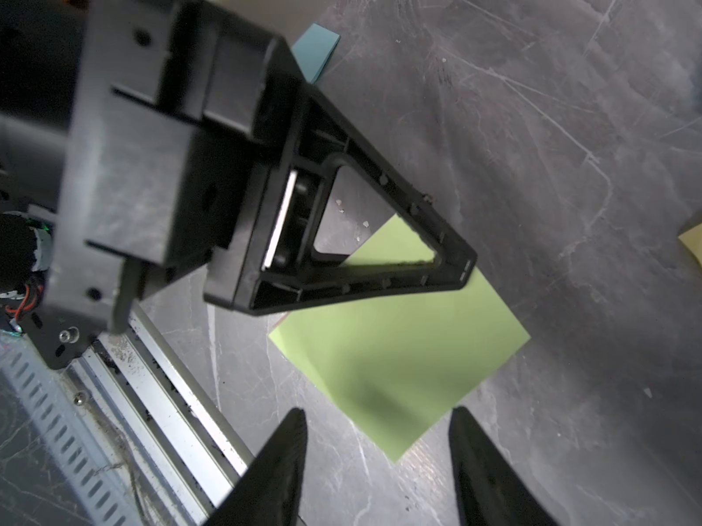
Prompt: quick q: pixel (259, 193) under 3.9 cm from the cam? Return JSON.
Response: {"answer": false}

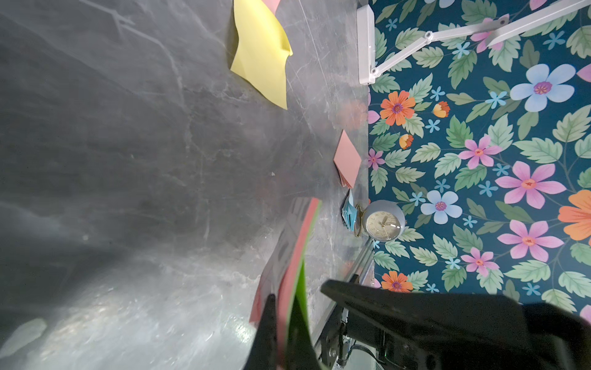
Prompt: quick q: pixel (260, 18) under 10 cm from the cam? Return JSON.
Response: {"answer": false}

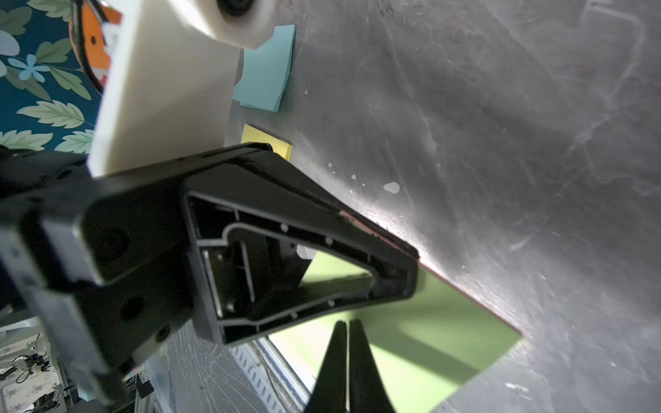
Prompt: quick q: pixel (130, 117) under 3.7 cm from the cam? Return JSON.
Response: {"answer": false}

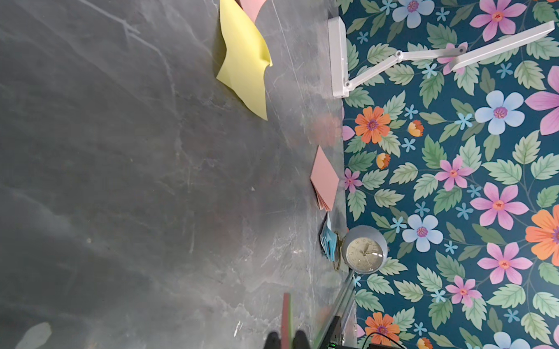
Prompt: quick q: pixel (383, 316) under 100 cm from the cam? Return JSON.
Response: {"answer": true}

